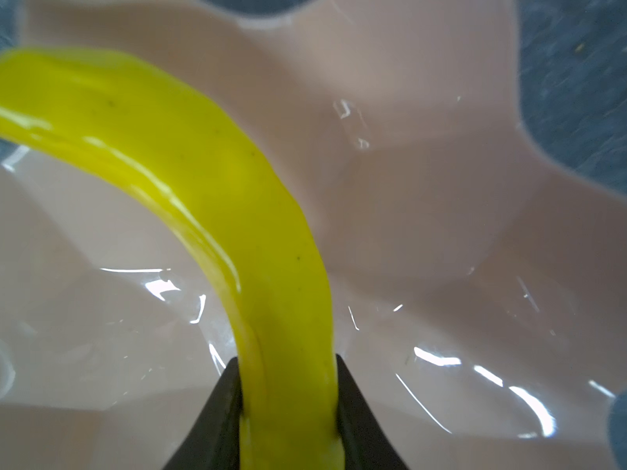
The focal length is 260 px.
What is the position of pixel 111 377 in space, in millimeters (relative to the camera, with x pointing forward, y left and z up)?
(116, 95, -62)

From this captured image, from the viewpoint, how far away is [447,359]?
0.141m

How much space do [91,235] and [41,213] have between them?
1.9 cm

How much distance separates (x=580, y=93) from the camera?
13.5cm

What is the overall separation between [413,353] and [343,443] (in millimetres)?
74

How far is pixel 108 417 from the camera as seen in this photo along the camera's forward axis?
118mm

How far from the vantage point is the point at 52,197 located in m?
0.089

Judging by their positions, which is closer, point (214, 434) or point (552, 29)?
point (214, 434)

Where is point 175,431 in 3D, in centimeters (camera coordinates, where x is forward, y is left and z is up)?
(12.6, 6.9, -9.1)

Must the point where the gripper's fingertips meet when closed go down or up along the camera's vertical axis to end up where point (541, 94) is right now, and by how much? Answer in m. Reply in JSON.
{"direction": "up", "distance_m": 0.110}

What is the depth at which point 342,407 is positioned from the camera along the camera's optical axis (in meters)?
0.082

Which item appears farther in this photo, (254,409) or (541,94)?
(541,94)

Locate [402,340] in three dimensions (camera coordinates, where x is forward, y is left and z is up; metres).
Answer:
(0.140, -0.044, -0.050)

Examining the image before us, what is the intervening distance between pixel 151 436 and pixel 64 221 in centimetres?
10.2

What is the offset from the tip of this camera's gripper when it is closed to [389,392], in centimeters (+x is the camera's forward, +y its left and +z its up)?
(4.3, -4.7, -2.6)

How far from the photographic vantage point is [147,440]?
12.2cm

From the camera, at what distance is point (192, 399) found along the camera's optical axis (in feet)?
0.425

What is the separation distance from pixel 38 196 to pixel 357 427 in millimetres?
131

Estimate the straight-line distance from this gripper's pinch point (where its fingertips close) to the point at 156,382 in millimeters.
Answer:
75

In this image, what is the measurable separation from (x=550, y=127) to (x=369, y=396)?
14.9 centimetres

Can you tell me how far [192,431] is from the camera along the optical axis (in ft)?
0.224

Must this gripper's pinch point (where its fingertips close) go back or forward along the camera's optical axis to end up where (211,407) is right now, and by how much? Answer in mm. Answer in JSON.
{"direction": "back", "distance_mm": 22}

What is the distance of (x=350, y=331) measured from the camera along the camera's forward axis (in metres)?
0.139
